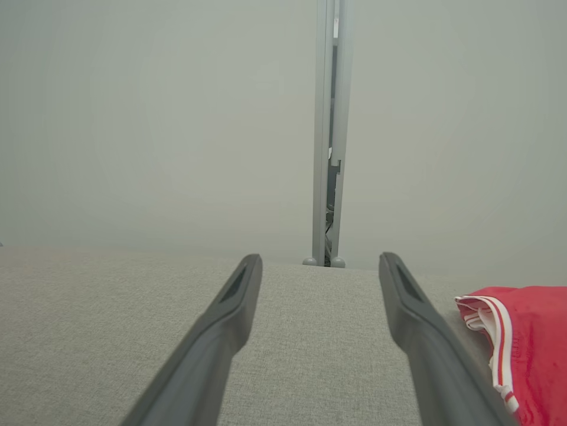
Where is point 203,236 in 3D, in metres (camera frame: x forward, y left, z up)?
(0.811, 0.212, -0.064)

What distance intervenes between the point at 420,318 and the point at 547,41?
2.495ft

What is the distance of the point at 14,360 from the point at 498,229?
0.868m

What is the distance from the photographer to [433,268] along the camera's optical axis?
72.6cm

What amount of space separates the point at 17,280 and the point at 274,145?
516 mm

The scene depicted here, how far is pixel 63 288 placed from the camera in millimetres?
430

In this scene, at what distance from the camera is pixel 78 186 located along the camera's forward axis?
0.825 meters

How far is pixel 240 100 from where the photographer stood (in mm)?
682

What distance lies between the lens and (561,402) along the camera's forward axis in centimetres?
20.1

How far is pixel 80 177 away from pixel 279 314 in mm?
733

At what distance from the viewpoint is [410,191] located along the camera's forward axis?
0.677 meters

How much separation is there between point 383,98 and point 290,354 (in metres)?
0.560

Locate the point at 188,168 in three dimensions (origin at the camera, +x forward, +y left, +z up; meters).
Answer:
(0.757, 0.235, 0.112)

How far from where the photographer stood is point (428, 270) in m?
0.732

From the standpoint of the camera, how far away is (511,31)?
0.522 meters

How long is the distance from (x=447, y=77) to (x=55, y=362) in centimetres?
76.7

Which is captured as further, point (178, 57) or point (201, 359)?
point (178, 57)

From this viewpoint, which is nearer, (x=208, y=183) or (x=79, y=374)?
(x=79, y=374)

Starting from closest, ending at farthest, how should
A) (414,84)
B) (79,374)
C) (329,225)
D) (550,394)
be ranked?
(550,394), (79,374), (414,84), (329,225)

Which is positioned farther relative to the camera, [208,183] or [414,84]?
[208,183]

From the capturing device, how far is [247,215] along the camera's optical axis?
0.770 meters

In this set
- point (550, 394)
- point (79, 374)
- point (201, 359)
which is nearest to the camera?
point (201, 359)

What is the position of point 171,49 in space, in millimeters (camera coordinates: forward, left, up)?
(671, 248, 364)
